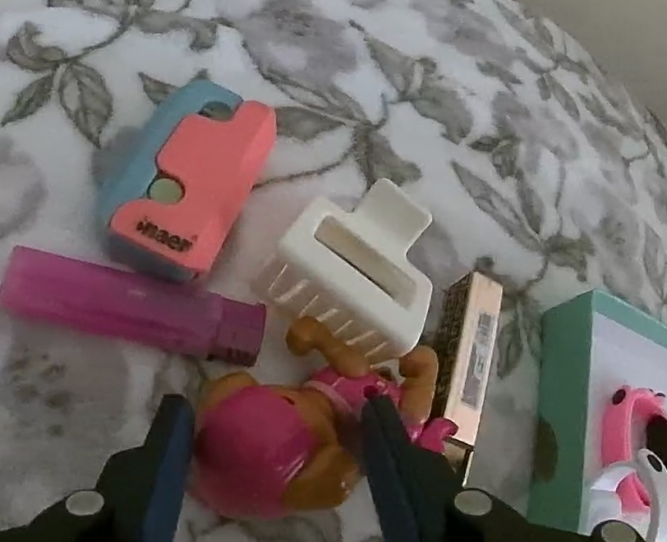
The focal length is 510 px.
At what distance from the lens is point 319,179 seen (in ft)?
0.633

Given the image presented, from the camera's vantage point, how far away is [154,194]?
0.472 ft

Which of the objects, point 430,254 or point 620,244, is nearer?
point 430,254

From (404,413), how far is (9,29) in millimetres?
211

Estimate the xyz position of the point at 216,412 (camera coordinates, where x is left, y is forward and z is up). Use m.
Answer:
(0.027, 0.113, -0.033)

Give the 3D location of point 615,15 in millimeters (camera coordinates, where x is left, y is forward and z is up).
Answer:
(-271, 375, 236)

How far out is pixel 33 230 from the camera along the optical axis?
5.52 inches

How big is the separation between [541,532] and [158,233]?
121 mm

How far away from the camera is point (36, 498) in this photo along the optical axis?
0.113 meters

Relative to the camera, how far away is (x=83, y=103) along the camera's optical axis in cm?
16.4

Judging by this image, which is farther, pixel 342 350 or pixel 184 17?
pixel 184 17

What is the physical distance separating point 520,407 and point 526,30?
279mm

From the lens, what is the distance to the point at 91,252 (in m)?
0.147

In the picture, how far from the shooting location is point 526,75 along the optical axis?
300 millimetres

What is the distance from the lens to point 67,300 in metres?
0.130

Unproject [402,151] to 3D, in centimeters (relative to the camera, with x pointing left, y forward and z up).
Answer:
(-3.1, 21.7, 5.2)

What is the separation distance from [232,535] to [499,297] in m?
0.126

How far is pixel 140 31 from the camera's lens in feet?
0.607

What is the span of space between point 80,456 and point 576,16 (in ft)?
1.618

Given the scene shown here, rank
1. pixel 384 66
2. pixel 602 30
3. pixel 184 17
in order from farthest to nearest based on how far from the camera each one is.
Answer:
pixel 602 30 > pixel 384 66 > pixel 184 17

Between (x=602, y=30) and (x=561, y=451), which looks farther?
(x=602, y=30)

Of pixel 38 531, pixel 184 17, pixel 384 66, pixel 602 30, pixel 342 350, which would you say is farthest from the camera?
pixel 602 30

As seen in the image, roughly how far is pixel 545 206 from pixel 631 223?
83mm
